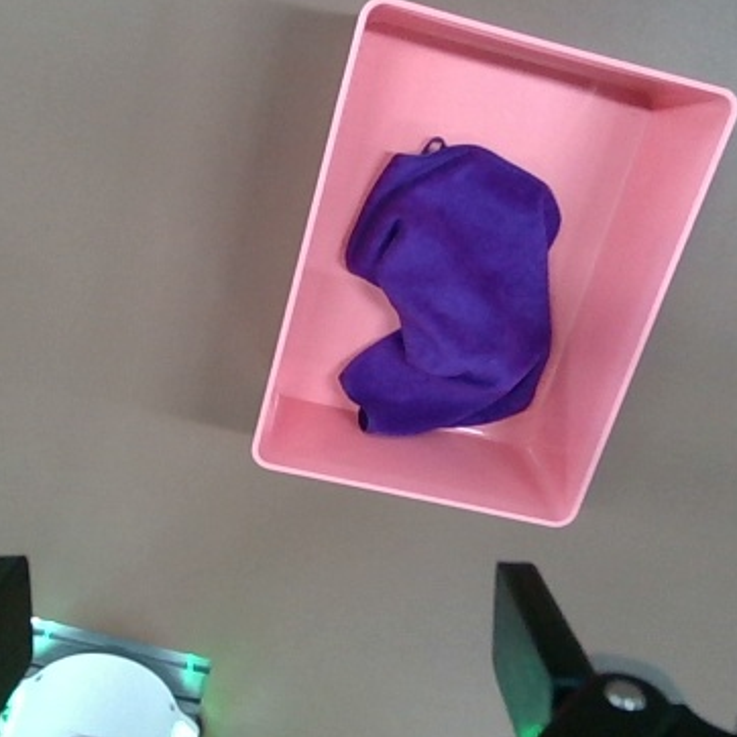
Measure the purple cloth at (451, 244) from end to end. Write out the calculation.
Real span ~ 22.3 cm
Endpoints: (439, 426), (459, 145)
Apparent span = sqrt((459 - 439)**2 + (426 - 145)**2) = 282 px
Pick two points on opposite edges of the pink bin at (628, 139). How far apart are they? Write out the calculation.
Real span ~ 25.8 cm
Endpoints: (307, 227), (654, 316)
Apparent span = sqrt((654 - 307)**2 + (316 - 227)**2) = 358 px
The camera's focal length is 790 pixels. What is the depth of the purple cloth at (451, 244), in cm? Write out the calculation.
Distance = focal length * real span / apparent span = 790 * 22.3 / 282 = 62.5 cm
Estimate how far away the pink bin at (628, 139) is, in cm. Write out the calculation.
Distance = focal length * real span / apparent span = 790 * 25.8 / 358 = 56.9 cm
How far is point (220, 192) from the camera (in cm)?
59.7
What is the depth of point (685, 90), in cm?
51.0
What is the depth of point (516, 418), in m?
0.664
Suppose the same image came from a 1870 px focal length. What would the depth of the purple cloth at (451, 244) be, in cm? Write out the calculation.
Distance = focal length * real span / apparent span = 1870 * 22.3 / 282 = 147.9 cm
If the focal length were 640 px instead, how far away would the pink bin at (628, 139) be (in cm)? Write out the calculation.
Distance = focal length * real span / apparent span = 640 * 25.8 / 358 = 46.1 cm
